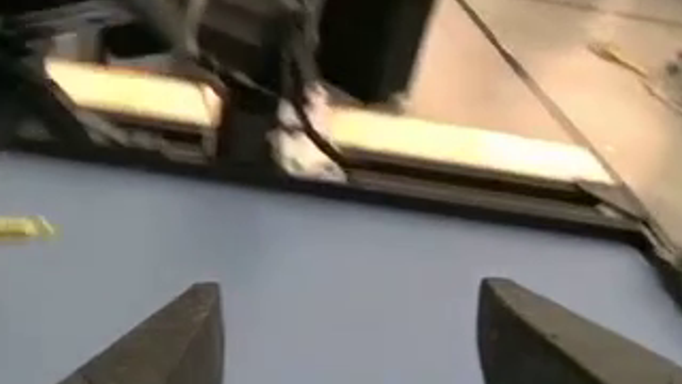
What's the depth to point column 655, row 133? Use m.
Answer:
~3.36 metres
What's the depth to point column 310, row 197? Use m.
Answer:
~0.59 metres
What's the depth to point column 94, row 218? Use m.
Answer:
~0.49 metres
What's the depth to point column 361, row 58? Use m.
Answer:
~2.80 metres
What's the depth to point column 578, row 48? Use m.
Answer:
~4.26 metres
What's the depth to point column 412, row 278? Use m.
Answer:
~0.52 metres
